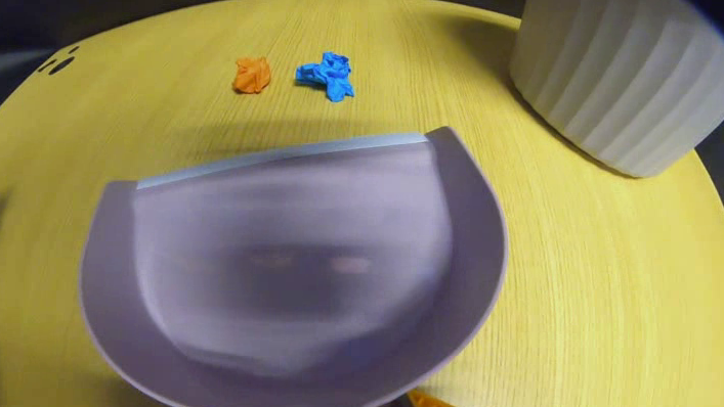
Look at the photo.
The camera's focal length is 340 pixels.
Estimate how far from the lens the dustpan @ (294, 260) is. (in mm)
about 162 millimetres

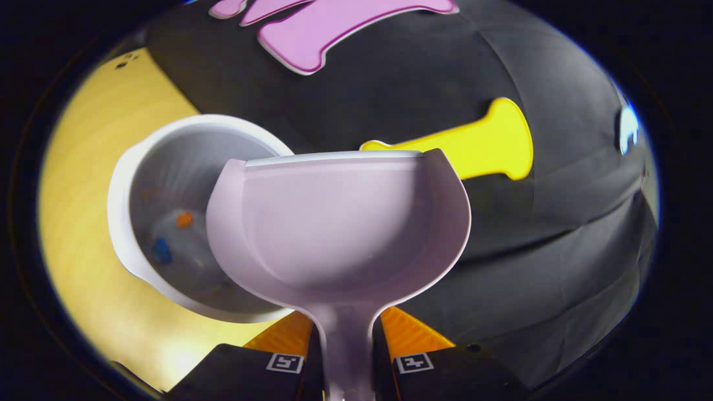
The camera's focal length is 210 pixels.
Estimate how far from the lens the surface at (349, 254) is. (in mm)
about 156 millimetres

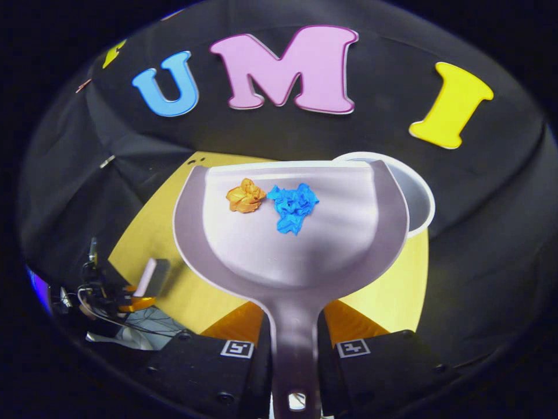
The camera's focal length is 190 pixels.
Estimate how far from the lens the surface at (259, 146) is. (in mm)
about 650 millimetres

